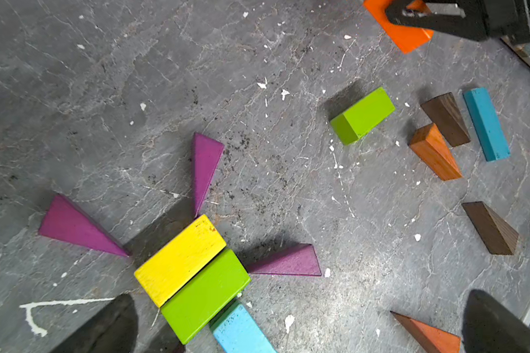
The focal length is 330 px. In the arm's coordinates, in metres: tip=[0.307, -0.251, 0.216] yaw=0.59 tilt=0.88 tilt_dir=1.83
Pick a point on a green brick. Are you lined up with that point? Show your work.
Green brick: pixel (221, 280)
Where the gripper would land if it went straight down: (219, 280)
Error right in the picture ≈ 0.002 m
Error up in the picture ≈ 0.000 m
Picture right, in the arm's axes = (cos(yaw), sin(yaw)) = (cos(0.59), sin(0.59)) = (0.831, 0.556)
Picture up, in the arm's axes = (-sin(yaw), cos(yaw)) = (-0.556, 0.831)
Move = error right · picture right + error up · picture up = 0.002 · (0.831, 0.556) + 0.000 · (-0.556, 0.831) = (0.002, 0.001) m
New position = tip + move = (0.307, -0.251) + (0.002, 0.001) = (0.309, -0.250) m
Length of the move = √(0.002² + 0.001²) = 0.002 m
Lined up (within 0.02 m)? 0.002 < 0.02, so yes
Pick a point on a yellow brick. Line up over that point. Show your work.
Yellow brick: pixel (169, 270)
Where the gripper would land if it went straight down: (219, 280)
Error right in the picture ≈ -0.035 m
Error up in the picture ≈ 0.008 m
Picture right, in the arm's axes = (cos(yaw), sin(yaw)) = (cos(0.59), sin(0.59)) = (0.831, 0.556)
Picture up, in the arm's axes = (-sin(yaw), cos(yaw)) = (-0.556, 0.831)
Move = error right · picture right + error up · picture up = -0.035 · (0.831, 0.556) + 0.008 · (-0.556, 0.831) = (-0.034, -0.013) m
New position = tip + move = (0.307, -0.251) + (-0.034, -0.013) = (0.273, -0.264) m
Length of the move = √((-0.034)² + (-0.013)²) = 0.036 m
Lined up already (within 0.02 m)? 0.036 ≥ 0.02, so no
